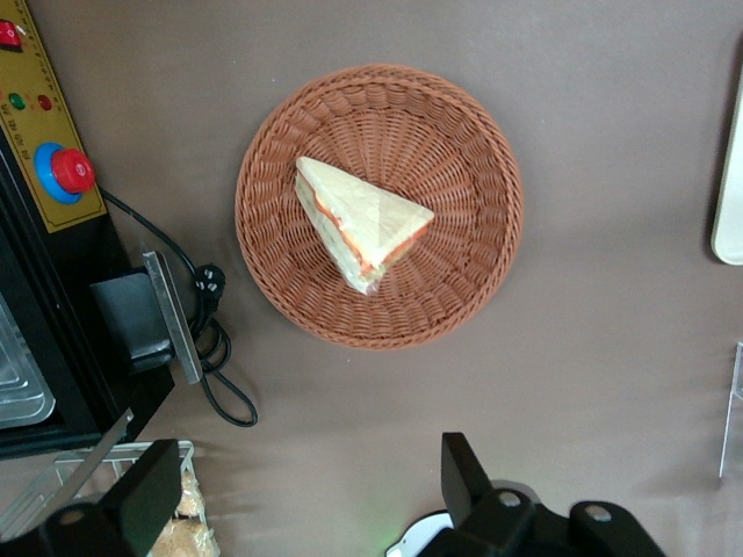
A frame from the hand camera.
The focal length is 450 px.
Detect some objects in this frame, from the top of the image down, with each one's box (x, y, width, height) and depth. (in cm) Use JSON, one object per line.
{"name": "brown wicker basket", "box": [236, 65, 286, 284], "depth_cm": 47.2}
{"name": "wrapped bread", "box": [295, 157, 139, 137], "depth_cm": 41.3}
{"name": "clear plastic container", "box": [0, 295, 56, 134], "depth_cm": 46.0}
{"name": "wrapped bread", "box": [176, 470, 28, 48], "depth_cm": 63.3}

